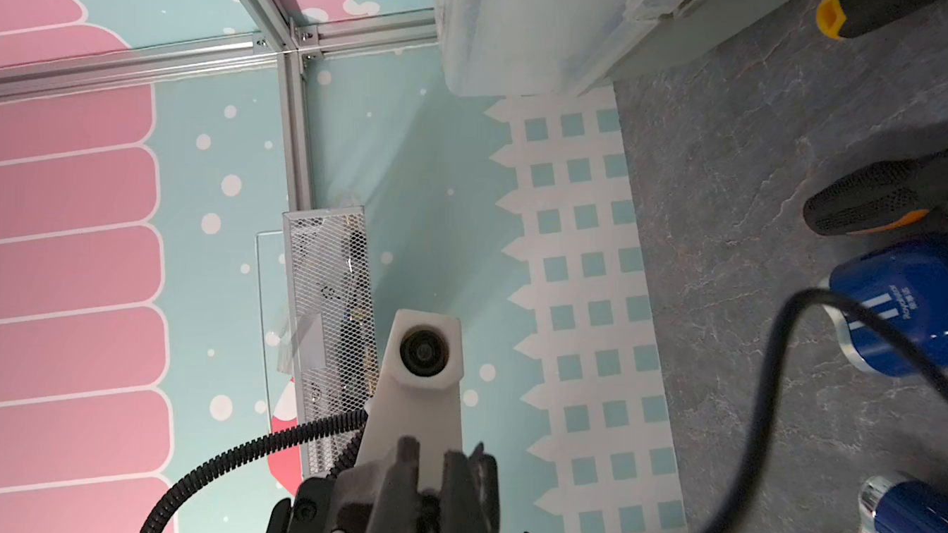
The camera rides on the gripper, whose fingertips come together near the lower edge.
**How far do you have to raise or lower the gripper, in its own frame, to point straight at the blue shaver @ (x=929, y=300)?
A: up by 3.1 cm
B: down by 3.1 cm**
B

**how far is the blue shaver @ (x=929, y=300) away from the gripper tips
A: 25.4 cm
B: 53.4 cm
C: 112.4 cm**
A

